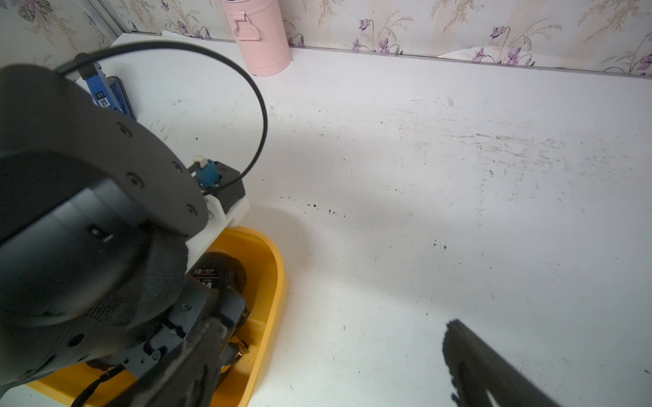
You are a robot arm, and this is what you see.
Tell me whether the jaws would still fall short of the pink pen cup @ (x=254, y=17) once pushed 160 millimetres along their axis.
Yes
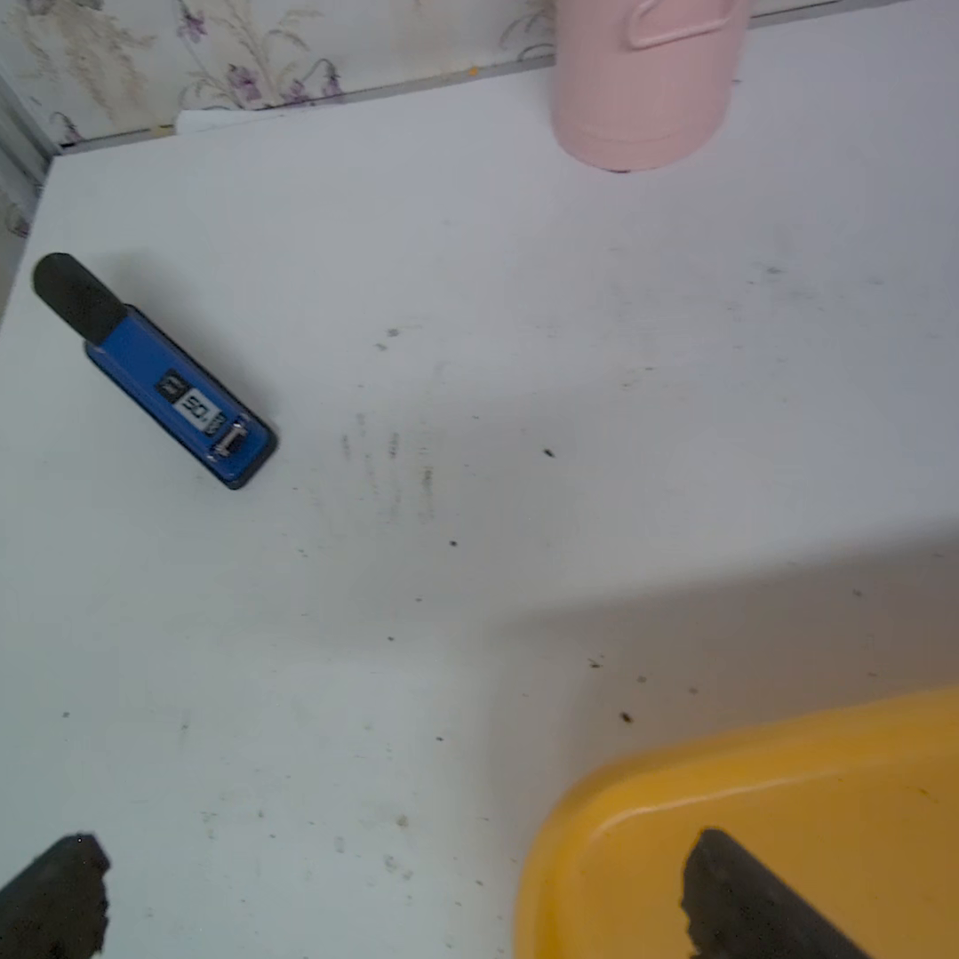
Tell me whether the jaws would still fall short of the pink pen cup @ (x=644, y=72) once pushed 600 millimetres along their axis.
No
